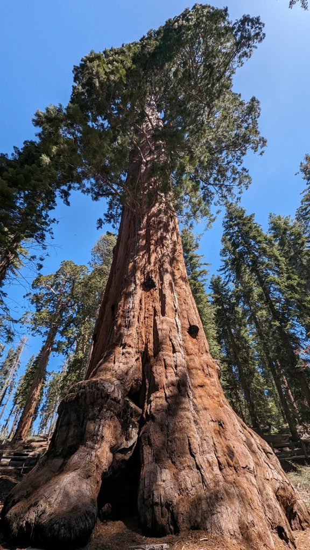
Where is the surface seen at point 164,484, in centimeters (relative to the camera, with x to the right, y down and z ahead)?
(10, 218, 264)

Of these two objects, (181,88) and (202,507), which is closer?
(202,507)

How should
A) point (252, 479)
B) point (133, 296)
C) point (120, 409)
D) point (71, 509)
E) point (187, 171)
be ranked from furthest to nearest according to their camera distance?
point (187, 171) > point (133, 296) > point (120, 409) > point (252, 479) > point (71, 509)

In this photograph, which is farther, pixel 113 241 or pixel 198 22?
pixel 113 241

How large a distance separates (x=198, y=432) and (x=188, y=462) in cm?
40

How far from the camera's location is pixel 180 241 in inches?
280

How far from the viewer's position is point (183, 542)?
7.23 feet

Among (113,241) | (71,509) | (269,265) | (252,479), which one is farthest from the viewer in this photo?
(113,241)

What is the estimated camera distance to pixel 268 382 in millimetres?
27328

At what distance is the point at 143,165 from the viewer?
796 cm

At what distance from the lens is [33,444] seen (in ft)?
49.3

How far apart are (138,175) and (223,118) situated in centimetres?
472

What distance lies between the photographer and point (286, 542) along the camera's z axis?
240 cm

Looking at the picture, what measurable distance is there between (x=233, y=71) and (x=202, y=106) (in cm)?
189

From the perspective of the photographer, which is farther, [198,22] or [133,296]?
[198,22]

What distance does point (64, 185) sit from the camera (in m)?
8.77

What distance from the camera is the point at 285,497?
303 cm

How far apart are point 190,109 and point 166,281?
667 centimetres

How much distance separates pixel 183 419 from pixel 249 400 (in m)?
16.7

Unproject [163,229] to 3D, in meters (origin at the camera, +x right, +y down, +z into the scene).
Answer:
(0.24, -1.22, 6.85)

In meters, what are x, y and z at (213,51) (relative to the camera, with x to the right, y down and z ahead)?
(2.07, -7.87, 8.96)

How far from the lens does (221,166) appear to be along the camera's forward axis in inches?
402

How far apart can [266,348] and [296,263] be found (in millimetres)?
7512
